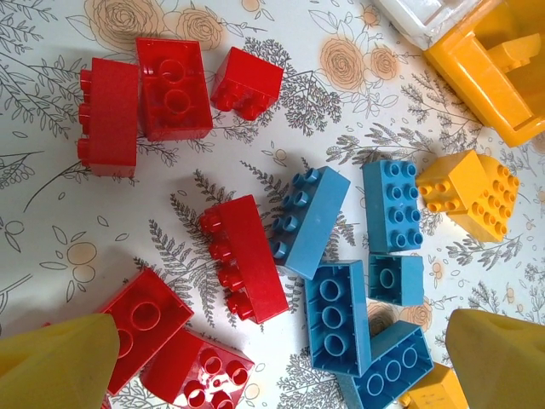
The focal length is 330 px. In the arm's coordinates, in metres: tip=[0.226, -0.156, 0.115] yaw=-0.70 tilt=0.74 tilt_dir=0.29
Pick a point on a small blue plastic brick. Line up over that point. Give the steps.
Small blue plastic brick: at (337, 319)
Where the gripper would land: (198, 291)
Error right in the picture ≈ 0.079 m
Error up in the picture ≈ -0.020 m
Picture right, in the arm's axes = (cos(yaw), sin(yaw)) = (cos(-0.70), sin(-0.70)) = (0.765, -0.644)
Picture up, in the arm's axes = (-sin(yaw), cos(yaw)) = (0.644, 0.765)
Move = error right × picture right + error up × picture up = 0.079 × (0.765, -0.644) + (-0.020) × (0.644, 0.765) = (0.048, -0.066) m
New position = tip + move = (0.226, -0.156) + (0.048, -0.066) = (0.274, -0.222) m
Length of the move = √(0.048² + (-0.066)²) = 0.082 m
Lined up before moving (within 0.02 m)? 0.082 ≥ 0.02, so no
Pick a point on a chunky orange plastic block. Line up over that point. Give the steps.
Chunky orange plastic block: at (445, 187)
Where the gripper would land: (198, 291)
Error right in the picture ≈ 0.171 m
Error up in the picture ≈ 0.066 m
Picture right, in the arm's axes = (cos(yaw), sin(yaw)) = (cos(-0.70), sin(-0.70)) = (0.765, -0.644)
Picture up, in the arm's axes = (-sin(yaw), cos(yaw)) = (0.644, 0.765)
Move = error right × picture right + error up × picture up = 0.171 × (0.765, -0.644) + 0.066 × (0.644, 0.765) = (0.173, -0.060) m
New position = tip + move = (0.226, -0.156) + (0.173, -0.060) = (0.399, -0.216) m
Length of the move = √(0.173² + (-0.060)²) = 0.183 m
Lined up before moving (within 0.02 m)? 0.183 ≥ 0.02, so no
